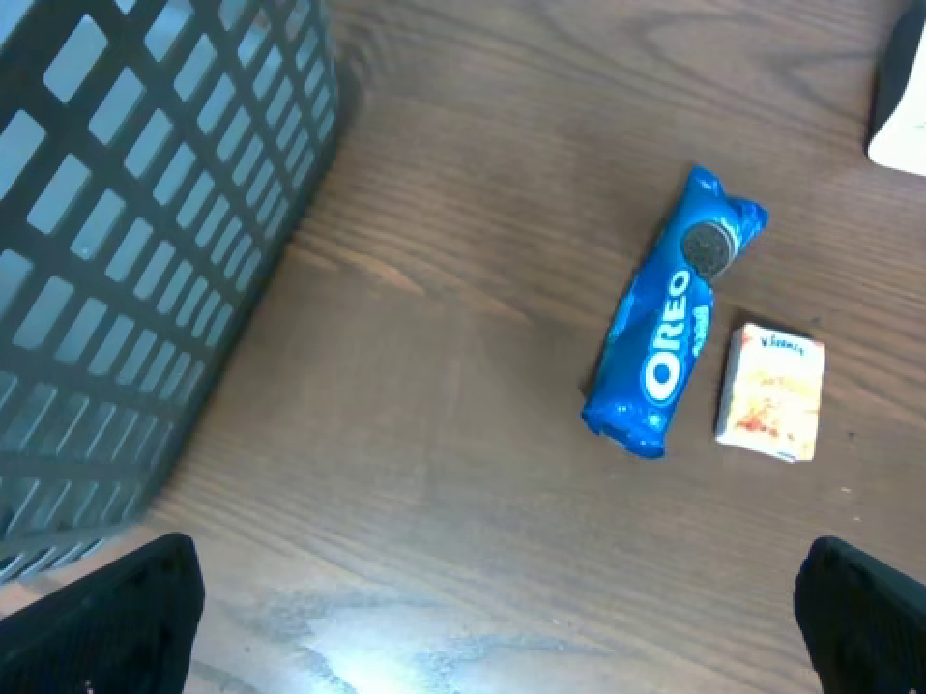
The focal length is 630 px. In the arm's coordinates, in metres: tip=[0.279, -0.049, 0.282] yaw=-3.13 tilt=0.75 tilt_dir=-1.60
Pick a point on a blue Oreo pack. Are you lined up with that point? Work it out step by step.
Blue Oreo pack: at (660, 327)
Where the gripper would land if lowered vertically: (476, 545)
Gap right in the image ≈ 0.110 m
Gap up in the image ≈ 0.129 m
Image right, in the arm's axes = (cos(yaw), sin(yaw)) = (cos(-3.13), sin(-3.13)) = (-1.000, -0.012)
Image up, in the arm's axes = (-sin(yaw), cos(yaw)) = (0.012, -1.000)
Move = gap right · image right + gap up · image up = 0.110 · (-1.000, -0.012) + 0.129 · (0.012, -1.000) = (-0.108, -0.130) m
New position = tip + move = (0.279, -0.049) + (-0.108, -0.130) = (0.171, -0.179) m
Length of the move = √((-0.108)² + (-0.130)²) = 0.169 m
Lined up (within 0.02 m)? 0.169 ≥ 0.02, so no
